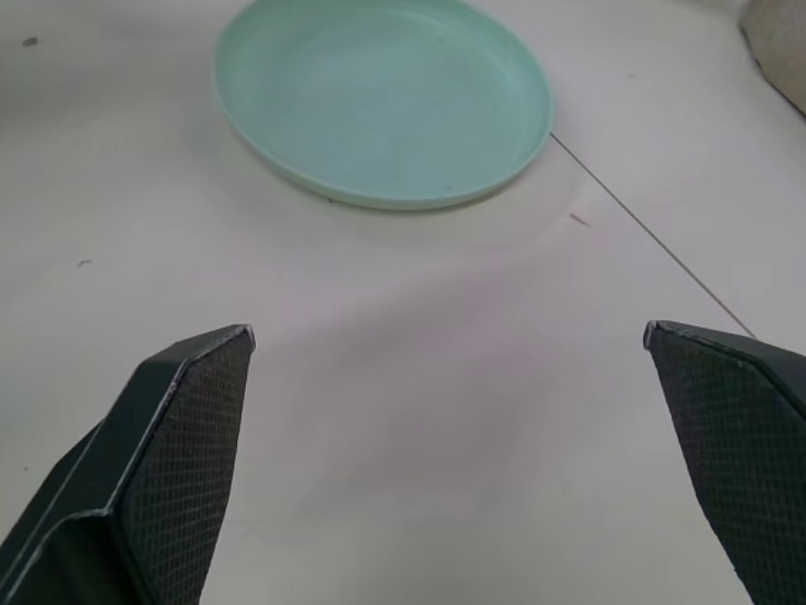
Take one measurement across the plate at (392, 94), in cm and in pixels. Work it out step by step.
Physical span: about 20.2 cm
Endpoints: (215, 69), (551, 117)
Span in the image = sqrt((551 - 215)^2 + (117 - 69)^2) = 339 px
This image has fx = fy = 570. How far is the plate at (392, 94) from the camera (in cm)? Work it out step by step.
Depth = focal length * physical span / span in the image = 570 * 20.2 / 339 = 34.0 cm
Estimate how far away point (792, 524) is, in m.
0.067
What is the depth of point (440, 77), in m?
0.365
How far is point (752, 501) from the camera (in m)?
0.074
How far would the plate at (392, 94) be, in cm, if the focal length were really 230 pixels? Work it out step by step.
Depth = focal length * physical span / span in the image = 230 * 20.2 / 339 = 13.7 cm
